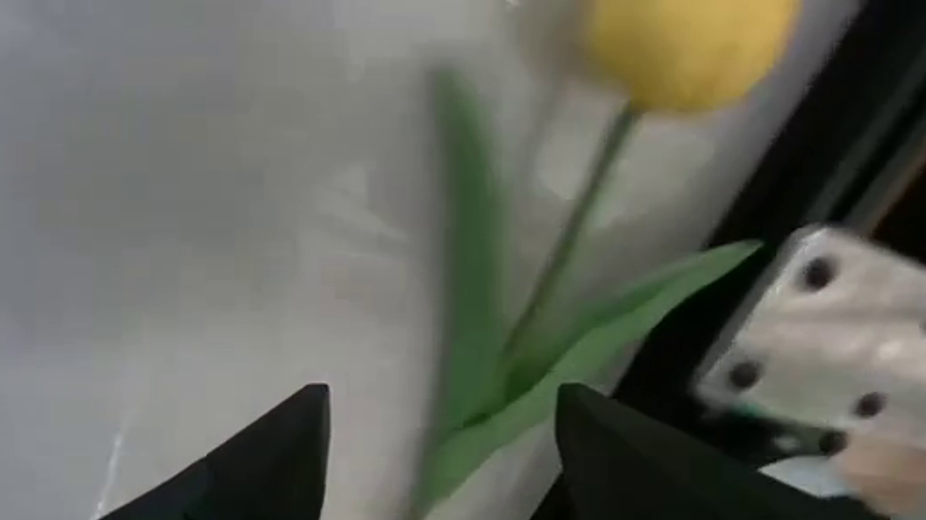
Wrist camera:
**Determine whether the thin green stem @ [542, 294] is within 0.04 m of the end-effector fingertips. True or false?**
False.

